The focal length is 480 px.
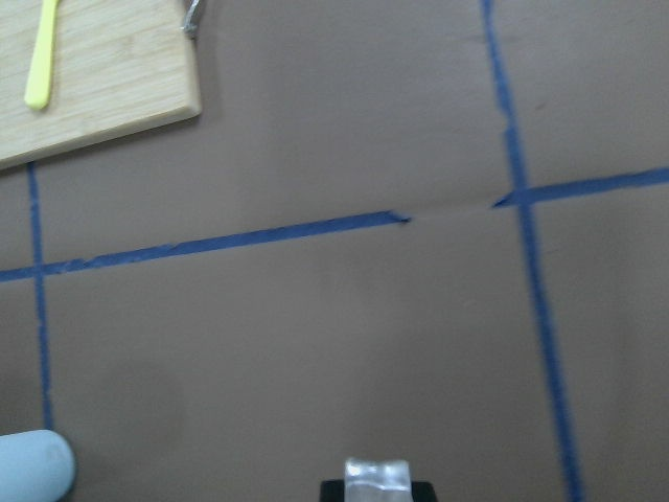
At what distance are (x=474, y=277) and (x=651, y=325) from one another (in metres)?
0.10

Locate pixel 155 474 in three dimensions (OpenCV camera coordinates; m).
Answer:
(-0.138, 0.172, 0.368)

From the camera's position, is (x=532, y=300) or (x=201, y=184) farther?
(x=201, y=184)

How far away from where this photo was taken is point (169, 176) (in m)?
0.38

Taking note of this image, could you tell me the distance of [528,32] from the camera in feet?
1.02

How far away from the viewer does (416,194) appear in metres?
0.33

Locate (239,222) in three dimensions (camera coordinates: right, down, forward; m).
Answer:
(-0.071, -0.020, 0.360)

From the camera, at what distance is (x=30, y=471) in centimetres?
33.9

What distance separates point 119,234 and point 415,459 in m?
0.28

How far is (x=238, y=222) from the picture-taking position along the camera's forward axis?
14.17 inches

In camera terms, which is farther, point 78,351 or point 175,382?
point 78,351

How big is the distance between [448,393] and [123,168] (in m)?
0.30

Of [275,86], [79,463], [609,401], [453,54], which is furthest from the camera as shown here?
[79,463]

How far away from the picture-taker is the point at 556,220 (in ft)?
0.99

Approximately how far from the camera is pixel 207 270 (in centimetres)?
36.6

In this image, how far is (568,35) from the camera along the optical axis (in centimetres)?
30.4

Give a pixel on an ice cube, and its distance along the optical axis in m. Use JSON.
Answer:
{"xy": [378, 477], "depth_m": 0.150}

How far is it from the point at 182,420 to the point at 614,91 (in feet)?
1.22
